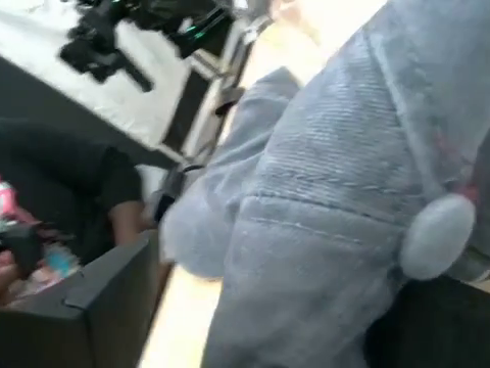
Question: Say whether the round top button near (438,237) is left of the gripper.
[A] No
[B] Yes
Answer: [A]

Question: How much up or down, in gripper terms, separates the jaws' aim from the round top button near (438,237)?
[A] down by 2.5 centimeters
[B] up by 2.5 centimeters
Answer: [B]

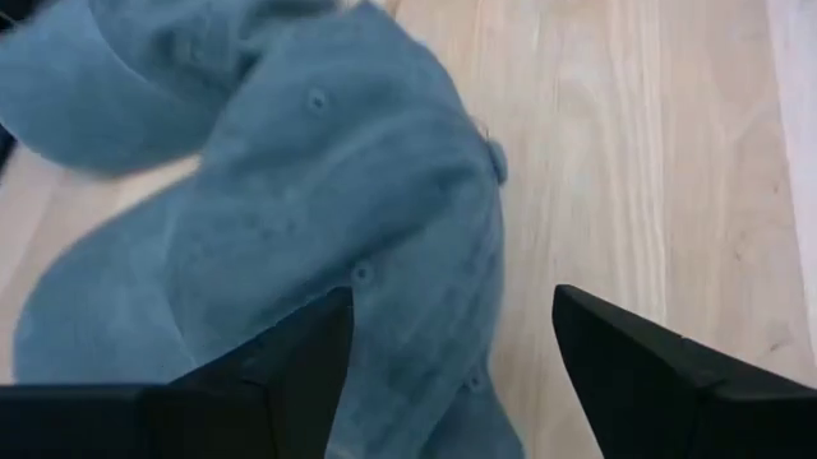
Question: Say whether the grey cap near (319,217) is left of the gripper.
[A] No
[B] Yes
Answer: [B]

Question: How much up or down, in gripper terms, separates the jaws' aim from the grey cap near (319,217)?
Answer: Up by 1.4 centimeters

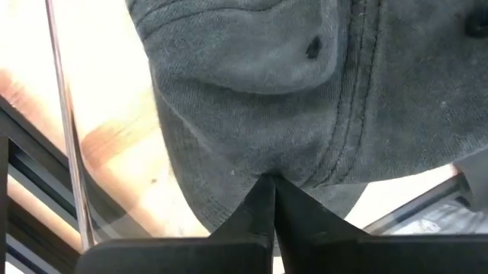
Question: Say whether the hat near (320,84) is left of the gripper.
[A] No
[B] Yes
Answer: [A]

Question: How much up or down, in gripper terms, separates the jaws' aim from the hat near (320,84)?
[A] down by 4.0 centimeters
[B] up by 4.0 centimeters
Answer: [B]

